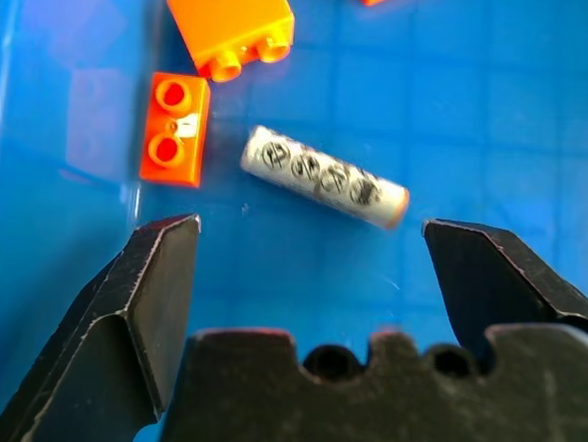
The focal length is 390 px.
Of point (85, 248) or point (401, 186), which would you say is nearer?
point (85, 248)

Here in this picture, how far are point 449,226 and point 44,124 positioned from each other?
93mm

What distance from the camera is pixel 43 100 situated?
3.07 inches

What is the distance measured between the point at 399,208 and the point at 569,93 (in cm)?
7.9

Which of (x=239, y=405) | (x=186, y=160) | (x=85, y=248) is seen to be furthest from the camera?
(x=186, y=160)

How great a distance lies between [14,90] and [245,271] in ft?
0.25

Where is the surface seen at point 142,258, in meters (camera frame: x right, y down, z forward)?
(-0.028, 0.007, 0.072)

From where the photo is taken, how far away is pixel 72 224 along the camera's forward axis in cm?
8.8

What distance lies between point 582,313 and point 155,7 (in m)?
0.14

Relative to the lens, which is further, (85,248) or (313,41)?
(313,41)

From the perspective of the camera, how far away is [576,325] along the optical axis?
0.204 feet

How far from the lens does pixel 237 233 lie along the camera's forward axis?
0.13 m

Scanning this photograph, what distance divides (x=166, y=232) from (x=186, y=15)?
0.226ft

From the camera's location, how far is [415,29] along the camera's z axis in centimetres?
13.5

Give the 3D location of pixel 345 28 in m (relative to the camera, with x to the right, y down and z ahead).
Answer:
(0.018, -0.066, 0.134)

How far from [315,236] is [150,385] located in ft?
0.24

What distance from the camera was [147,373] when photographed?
6.7 cm

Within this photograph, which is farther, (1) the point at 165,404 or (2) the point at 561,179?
(2) the point at 561,179

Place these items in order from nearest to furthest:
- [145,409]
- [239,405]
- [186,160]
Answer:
[239,405]
[145,409]
[186,160]

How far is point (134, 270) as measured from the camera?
69 mm

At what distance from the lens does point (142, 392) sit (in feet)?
0.22

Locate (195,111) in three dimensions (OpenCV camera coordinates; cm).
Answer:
(-3.0, -3.3, 11.9)

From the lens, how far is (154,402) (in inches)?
2.78
